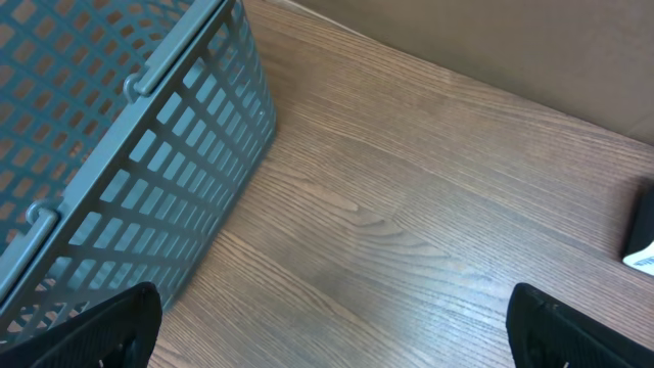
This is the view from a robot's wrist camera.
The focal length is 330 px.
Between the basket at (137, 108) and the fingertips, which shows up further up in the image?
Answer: The basket at (137, 108).
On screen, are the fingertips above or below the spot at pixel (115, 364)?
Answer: Above.
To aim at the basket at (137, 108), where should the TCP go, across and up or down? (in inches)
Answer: Left by 5.1 inches and up by 0.8 inches.
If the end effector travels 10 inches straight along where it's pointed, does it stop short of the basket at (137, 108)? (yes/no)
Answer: No.
